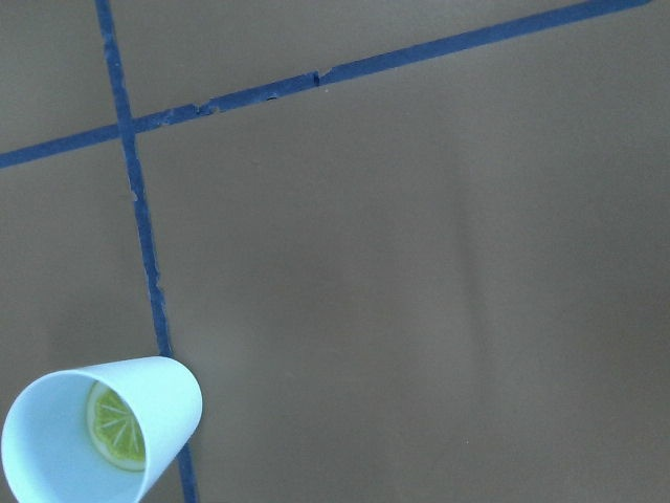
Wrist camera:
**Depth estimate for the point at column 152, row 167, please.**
About 12.2 inches.

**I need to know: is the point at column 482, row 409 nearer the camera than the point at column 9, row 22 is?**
Yes.

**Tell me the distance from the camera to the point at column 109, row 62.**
About 12.4 inches.

